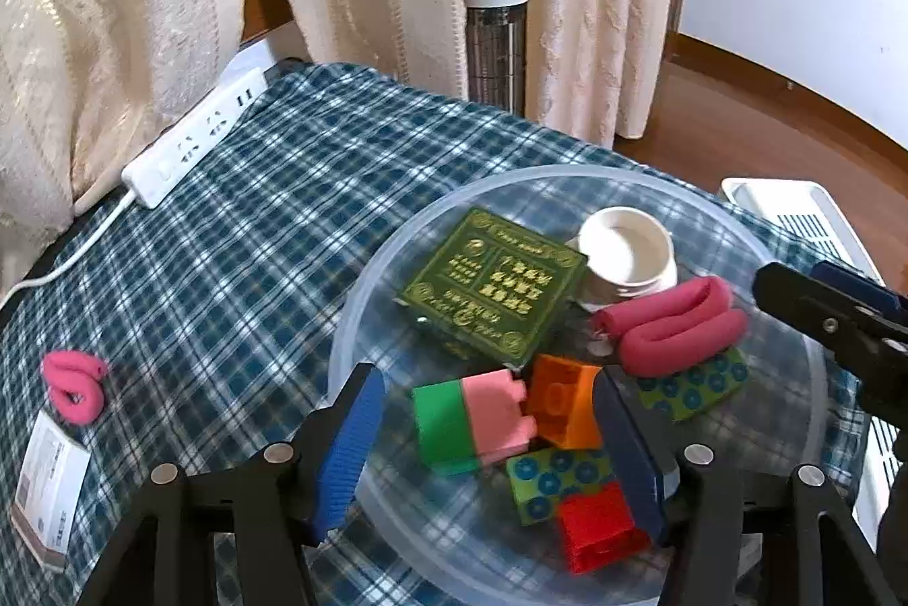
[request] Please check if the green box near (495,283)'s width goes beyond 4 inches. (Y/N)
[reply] N
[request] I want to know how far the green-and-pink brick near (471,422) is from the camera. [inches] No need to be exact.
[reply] 6 inches
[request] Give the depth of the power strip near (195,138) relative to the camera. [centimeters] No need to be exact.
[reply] 32 centimeters
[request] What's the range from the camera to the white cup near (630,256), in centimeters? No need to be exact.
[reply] 21 centimeters
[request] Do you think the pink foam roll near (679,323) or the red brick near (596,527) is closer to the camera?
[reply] the red brick
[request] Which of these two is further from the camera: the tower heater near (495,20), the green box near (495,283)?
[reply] the tower heater
